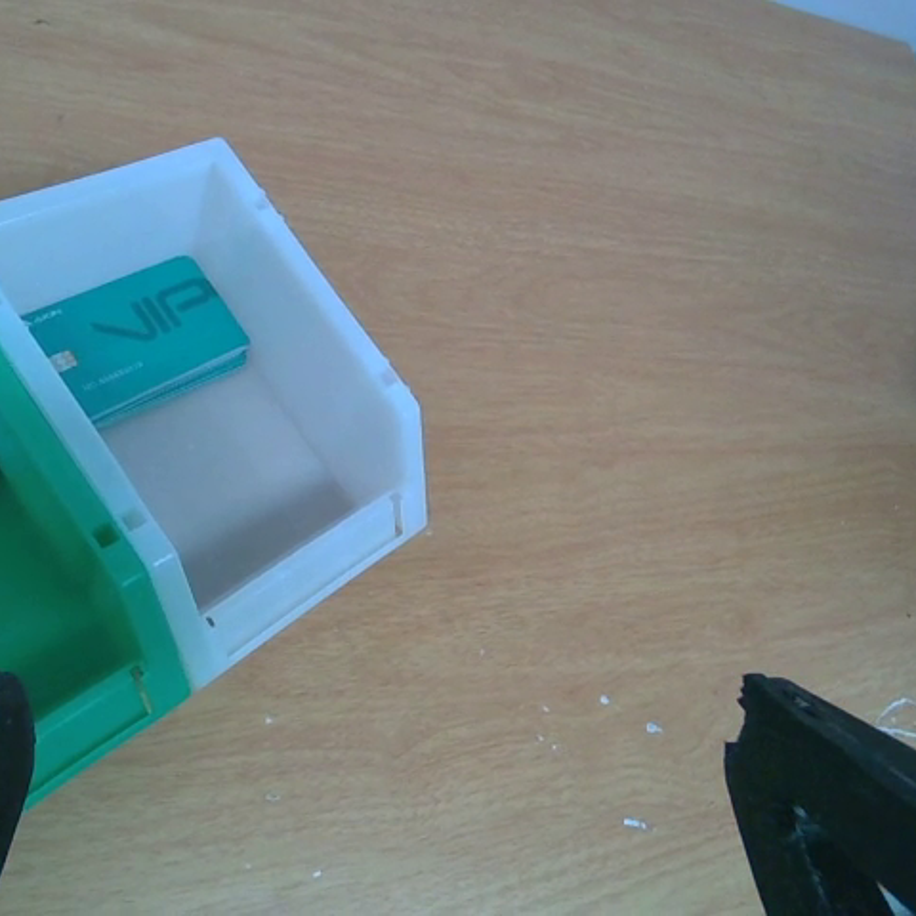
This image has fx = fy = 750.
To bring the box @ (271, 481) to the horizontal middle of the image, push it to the right.
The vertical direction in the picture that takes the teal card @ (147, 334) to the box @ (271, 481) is down.
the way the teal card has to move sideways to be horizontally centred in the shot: right.
